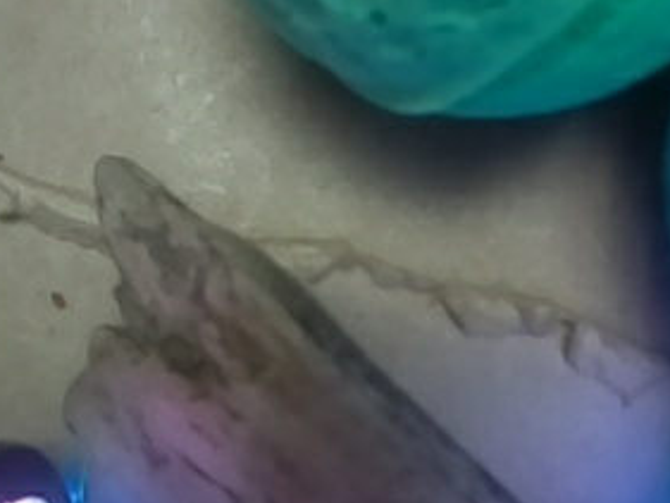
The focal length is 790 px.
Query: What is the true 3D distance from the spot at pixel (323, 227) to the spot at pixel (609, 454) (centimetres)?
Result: 3.1 cm
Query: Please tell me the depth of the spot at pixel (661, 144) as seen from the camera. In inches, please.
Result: 2.7 in
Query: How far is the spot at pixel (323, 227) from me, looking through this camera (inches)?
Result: 2.7 in
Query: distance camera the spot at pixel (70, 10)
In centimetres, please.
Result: 6.7 cm
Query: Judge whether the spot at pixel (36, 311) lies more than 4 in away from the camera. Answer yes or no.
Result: No
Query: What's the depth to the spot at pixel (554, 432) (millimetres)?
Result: 67 mm
